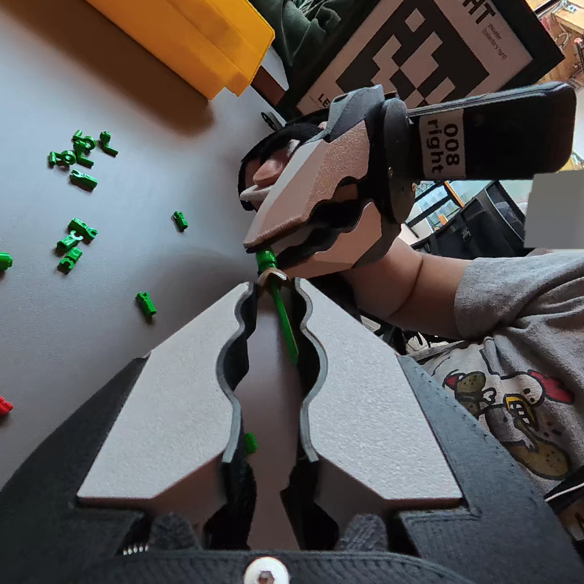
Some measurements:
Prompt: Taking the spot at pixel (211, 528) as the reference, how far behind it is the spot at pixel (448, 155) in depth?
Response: 0.078 metres

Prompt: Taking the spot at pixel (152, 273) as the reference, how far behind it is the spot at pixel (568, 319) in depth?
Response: 0.124 metres

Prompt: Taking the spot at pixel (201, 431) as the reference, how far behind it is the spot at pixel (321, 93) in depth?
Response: 0.549 metres

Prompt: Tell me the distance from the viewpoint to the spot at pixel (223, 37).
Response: 0.404 metres

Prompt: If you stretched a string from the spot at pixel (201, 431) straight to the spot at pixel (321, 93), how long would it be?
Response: 0.645 metres

